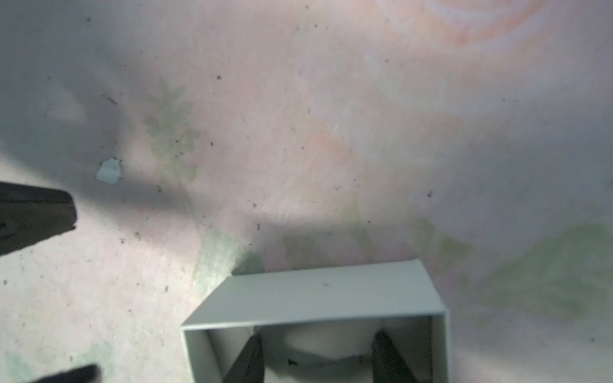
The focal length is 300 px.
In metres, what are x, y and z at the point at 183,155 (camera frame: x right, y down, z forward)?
(-0.045, -0.013, 0.111)

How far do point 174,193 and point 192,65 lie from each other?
45mm

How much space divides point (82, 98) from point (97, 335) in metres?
0.09

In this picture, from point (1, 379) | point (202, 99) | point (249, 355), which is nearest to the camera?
point (249, 355)

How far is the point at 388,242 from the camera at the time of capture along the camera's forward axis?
0.340 ft

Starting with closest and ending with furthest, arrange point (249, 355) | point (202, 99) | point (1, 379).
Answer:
point (249, 355), point (202, 99), point (1, 379)

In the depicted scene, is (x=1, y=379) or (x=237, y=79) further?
(x=1, y=379)

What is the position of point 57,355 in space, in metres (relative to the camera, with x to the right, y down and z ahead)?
(-0.113, 0.069, 0.140)

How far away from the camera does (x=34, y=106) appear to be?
11.7cm

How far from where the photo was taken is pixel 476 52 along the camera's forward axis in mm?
88

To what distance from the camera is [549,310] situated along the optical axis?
0.10 metres

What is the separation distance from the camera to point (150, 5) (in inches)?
4.01

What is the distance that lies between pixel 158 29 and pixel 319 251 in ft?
0.30

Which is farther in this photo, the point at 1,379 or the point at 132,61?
the point at 1,379

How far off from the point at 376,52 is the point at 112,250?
12.4cm

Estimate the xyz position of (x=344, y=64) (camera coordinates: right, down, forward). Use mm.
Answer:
(12, -39, 95)

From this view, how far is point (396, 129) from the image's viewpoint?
96mm

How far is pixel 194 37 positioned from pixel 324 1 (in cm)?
4.6

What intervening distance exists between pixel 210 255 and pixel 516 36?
123 mm

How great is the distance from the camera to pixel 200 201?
0.11 meters

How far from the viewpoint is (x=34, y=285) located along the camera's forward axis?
0.13 metres

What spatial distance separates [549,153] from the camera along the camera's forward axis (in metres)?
0.09

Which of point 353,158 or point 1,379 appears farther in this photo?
point 1,379
